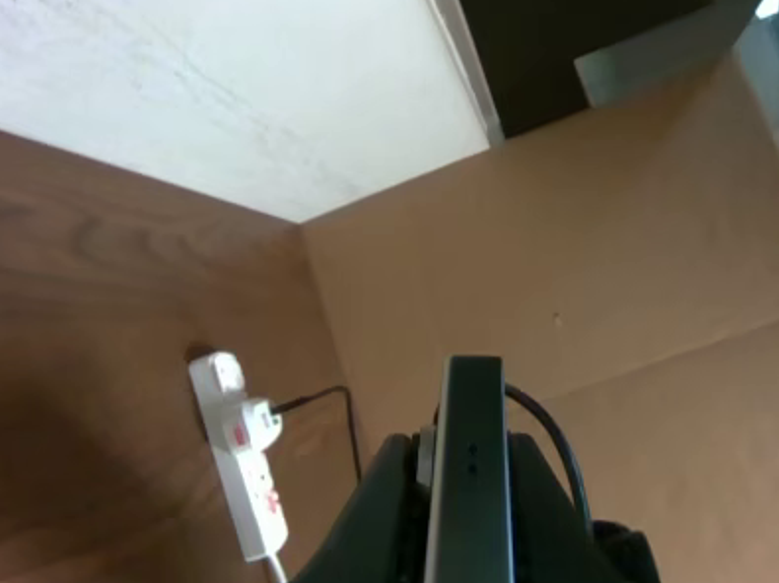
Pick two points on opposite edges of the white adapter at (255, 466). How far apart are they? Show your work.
Actual size: about 20.6 cm
Endpoints: (222, 352), (279, 547)
Size in the image = sqrt((279 - 222)^2 + (547 - 352)^2) = 203 px
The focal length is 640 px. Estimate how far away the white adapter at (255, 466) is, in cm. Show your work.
Distance = focal length * actual size / size in the image = 640 * 20.6 / 203 = 64.9 cm
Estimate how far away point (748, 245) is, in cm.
95.5
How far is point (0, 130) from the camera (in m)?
0.510
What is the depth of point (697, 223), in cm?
97.3
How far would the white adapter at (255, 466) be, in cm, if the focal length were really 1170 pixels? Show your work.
Distance = focal length * actual size / size in the image = 1170 * 20.6 / 203 = 118.7 cm
